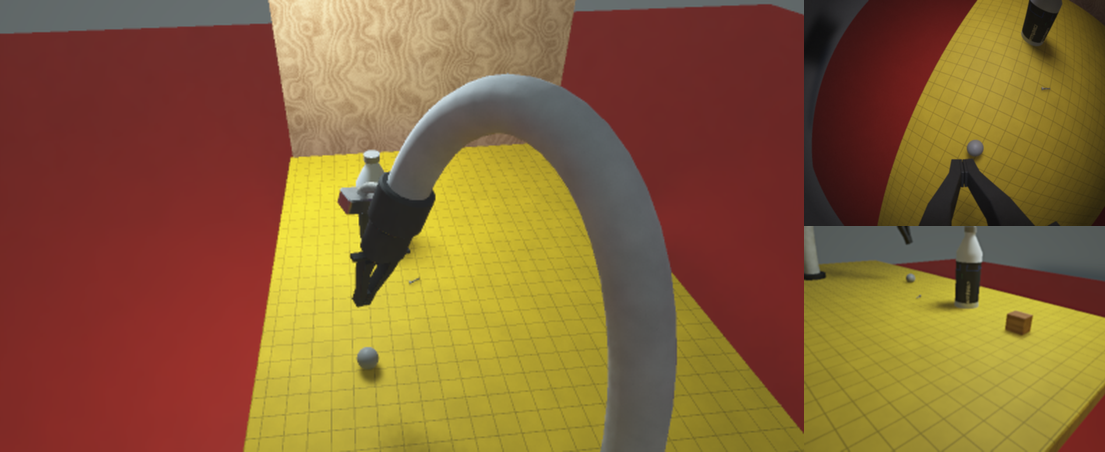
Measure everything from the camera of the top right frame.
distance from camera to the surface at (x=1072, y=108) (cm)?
20.1 centimetres.
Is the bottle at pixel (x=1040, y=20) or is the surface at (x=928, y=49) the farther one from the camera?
The more distant is the surface at (x=928, y=49).
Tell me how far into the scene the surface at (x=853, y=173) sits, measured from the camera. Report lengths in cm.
120.9 centimetres from the camera.
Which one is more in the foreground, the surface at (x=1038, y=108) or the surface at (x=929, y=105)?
The surface at (x=1038, y=108) is closest.
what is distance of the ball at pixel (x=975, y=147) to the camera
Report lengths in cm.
Roughly 22.0 centimetres from the viewpoint.
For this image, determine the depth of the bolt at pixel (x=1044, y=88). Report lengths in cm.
22.2 centimetres from the camera.
